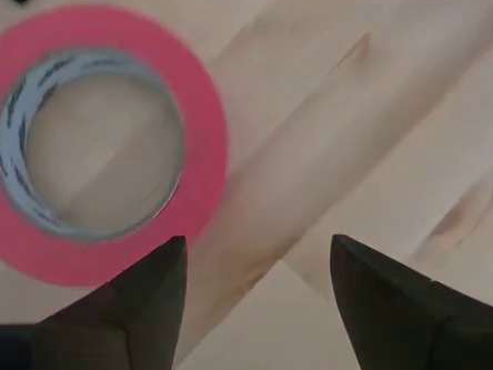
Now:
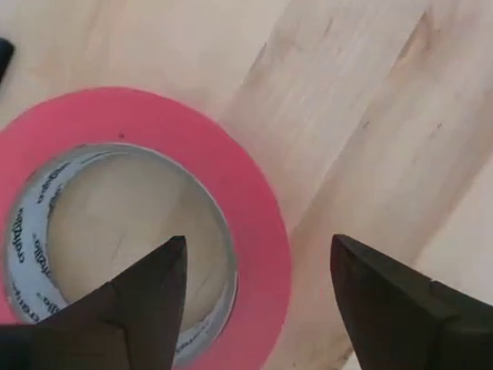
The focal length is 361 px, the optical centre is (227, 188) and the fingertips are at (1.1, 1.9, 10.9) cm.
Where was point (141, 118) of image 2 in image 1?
[142, 39]
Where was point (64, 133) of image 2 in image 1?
[79, 33]
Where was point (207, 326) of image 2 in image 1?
[142, 216]
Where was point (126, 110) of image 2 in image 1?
[131, 30]
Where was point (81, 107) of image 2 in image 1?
[98, 18]
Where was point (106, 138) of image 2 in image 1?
[109, 46]
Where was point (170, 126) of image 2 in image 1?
[163, 50]
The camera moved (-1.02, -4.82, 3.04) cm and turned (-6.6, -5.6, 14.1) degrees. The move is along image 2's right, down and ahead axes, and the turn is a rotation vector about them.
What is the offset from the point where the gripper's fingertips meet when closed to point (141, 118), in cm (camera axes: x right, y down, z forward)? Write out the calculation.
In image 1: (142, 39)
Lens distortion: small
With the camera's turn undone = (142, 39) rotated by (6.6, 5.6, -14.1) degrees = (135, 15)
Parallax in y = 15 − 118 = -103 px
Pixels from centre = 15 − 188 = -173 px
Depth = (focal length × move down − pixels from centre × move ahead) / parallax = (361 × (-4.82) − (-173) × 3.04) / (-103) = (-1740.02 − (-525.92)) / (-103) = -1214.1 / (-103) = 11.8 cm
Right of the camera = (x − centre x) × depth / focal length = (141 − 227) × 11.8 / 361 = -2.8 cm
Down from the camera = (y − centre y) × depth / focal length = (118 − 188) × 11.8 / 361 = -2.3 cm
From the fingertips = (right, down, depth) − fingertips = (-2.8, -2.3, 11.8) − (1.1, 1.9, 10.9) = (-3.9, -4.2, 0.9) cm
Between the fingers? no
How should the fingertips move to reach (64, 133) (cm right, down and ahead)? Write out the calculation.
In image 1: (79, 33)
Lens distortion: small
With the camera's turn undone = (79, 33) rotated by (6.6, 5.6, -14.1) degrees = (74, 27)
Parallax in y = 27 − 133 = -106 px
Pixels from centre = 27 − 188 = -161 px
Depth = (focal length × move down − pixels from centre × move ahead) / parallax = (361 × (-4.82) − (-161) × 3.04) / (-106) = (-1740.02 − (-489.44)) / (-106) = -1250.58 / (-106) = 11.8 cm
Right of the camera = (x − centre x) × depth / focal length = (64 − 227) × 11.8 / 361 = -5.3 cm
Down from the camera = (y − centre y) × depth / focal length = (133 − 188) × 11.8 / 361 = -1.8 cm
From the fingertips = (right, down, depth) − fingertips = (-5.3, -1.8, 11.8) − (1.1, 1.9, 10.9) = (-6.4, -3.7, 0.9) cm
Between the fingers? no
